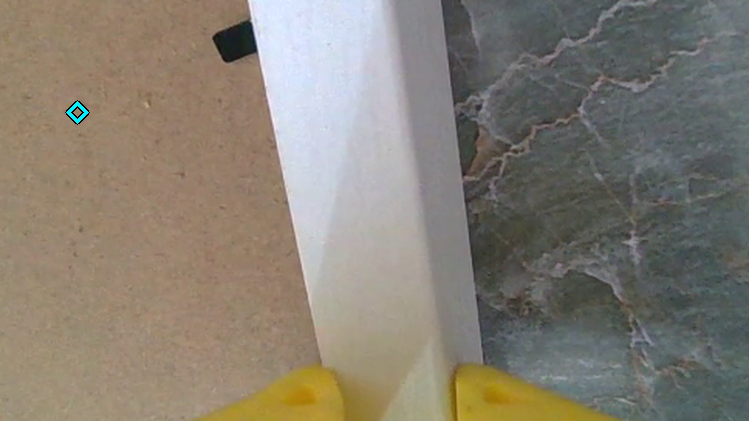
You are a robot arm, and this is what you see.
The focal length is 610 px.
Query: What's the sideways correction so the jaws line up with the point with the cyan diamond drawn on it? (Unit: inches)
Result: left: 2.5
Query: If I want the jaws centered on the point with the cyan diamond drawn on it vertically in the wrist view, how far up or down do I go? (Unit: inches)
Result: up: 1.2
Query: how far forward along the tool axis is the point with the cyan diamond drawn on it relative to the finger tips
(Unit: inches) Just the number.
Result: 1.6
